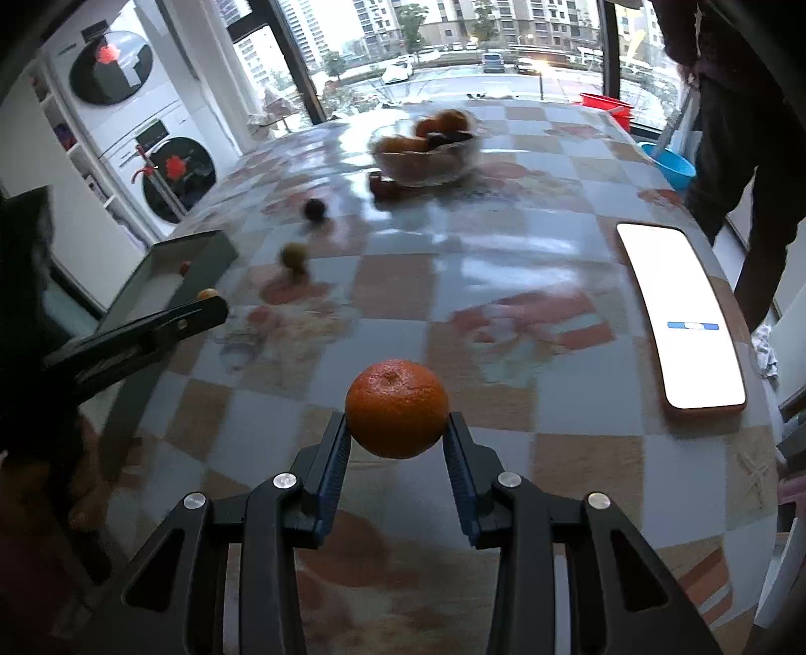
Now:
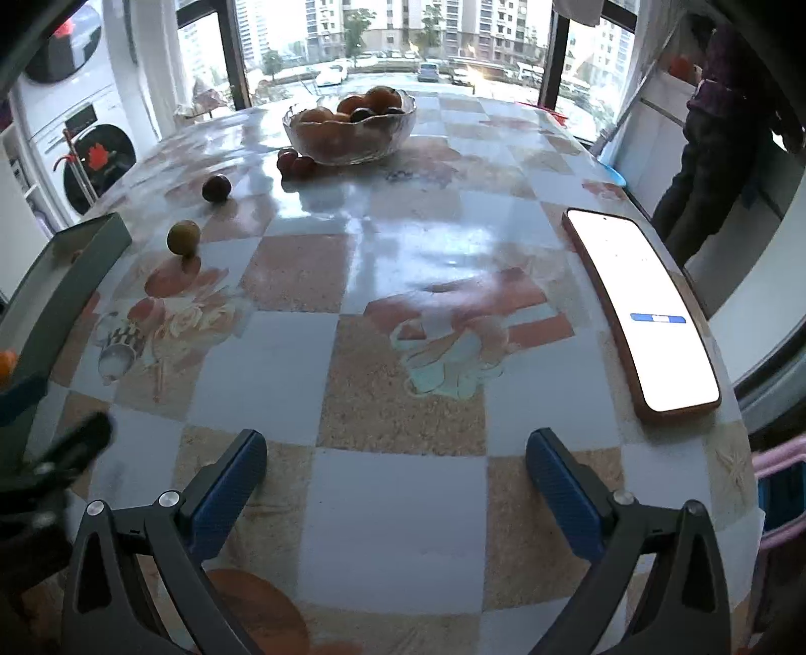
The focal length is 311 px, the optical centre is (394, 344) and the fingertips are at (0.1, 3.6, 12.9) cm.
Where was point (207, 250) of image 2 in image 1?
[314, 265]
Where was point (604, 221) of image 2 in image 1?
[652, 232]
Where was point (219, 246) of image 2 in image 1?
[324, 262]
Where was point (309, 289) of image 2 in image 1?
[402, 301]
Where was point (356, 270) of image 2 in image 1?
[439, 285]
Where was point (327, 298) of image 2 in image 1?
[417, 308]
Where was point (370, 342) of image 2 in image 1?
[451, 344]
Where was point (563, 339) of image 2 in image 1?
[604, 344]
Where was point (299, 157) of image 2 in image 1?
[385, 180]
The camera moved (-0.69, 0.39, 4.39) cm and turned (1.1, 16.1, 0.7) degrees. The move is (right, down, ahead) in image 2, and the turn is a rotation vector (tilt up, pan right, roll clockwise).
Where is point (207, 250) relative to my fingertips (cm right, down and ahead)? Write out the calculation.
Same point in image 1: (314, 265)
Lens distortion: too large to triangulate
Depth by eye ≈ 18.0 cm
Right of the camera ≈ -13.0 cm
Down from the camera ≈ -6.5 cm
Offset = (right, down, depth) - fingertips = (-13.0, -6.5, 18.0) - (0.1, 3.6, 12.9) = (-13.1, -10.1, 5.1) cm
Between the fingers? no
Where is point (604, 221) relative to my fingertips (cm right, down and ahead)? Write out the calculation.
Same point in image 1: (652, 232)
Lens distortion: too large to triangulate
Depth by eye ≈ 17.9 cm
Right of the camera ≈ 15.6 cm
Down from the camera ≈ -9.1 cm
Offset = (right, down, depth) - fingertips = (15.6, -9.1, 17.9) - (0.1, 3.6, 12.9) = (15.5, -12.7, 5.0) cm
Between the fingers? no
